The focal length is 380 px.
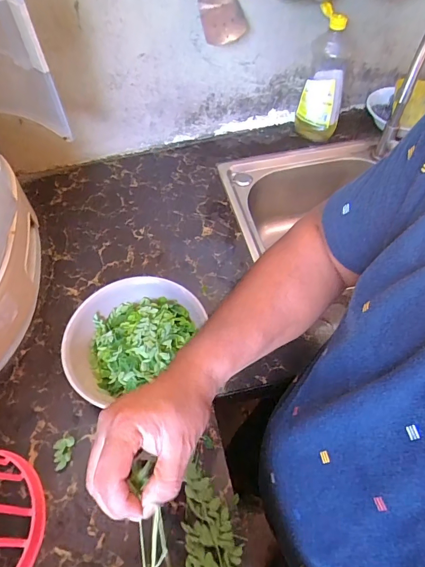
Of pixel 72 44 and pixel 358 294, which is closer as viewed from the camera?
pixel 358 294

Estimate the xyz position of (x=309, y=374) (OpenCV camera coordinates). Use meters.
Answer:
(0.106, 0.099, 0.416)

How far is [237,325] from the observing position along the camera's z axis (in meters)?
0.379

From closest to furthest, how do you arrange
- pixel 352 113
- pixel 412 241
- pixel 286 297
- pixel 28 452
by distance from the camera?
pixel 412 241, pixel 286 297, pixel 28 452, pixel 352 113

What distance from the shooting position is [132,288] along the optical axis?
0.579 m

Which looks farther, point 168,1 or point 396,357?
point 168,1

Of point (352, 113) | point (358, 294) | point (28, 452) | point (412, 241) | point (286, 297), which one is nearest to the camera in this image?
point (412, 241)

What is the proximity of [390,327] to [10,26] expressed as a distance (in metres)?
0.582

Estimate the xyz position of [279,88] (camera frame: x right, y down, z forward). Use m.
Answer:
(0.152, -0.439, 0.850)

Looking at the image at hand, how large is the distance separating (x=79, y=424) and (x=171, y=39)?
2.257 ft

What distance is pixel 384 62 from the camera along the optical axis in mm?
865

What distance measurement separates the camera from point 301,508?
36.8 centimetres

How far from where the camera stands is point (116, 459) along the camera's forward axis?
288 mm

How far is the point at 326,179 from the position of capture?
36.49 inches

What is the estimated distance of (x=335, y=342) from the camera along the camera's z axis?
0.367m

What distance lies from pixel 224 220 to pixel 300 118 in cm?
33.3

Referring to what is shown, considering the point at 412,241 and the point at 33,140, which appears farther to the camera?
the point at 33,140

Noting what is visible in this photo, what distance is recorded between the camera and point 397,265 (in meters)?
0.291

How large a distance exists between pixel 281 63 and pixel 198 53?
0.184 meters

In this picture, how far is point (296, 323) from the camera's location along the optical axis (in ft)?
1.389

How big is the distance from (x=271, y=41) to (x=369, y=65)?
0.247 m

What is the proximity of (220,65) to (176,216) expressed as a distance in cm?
33.1

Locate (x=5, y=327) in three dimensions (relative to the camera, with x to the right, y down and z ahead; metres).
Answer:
(-0.291, 0.061, 0.537)
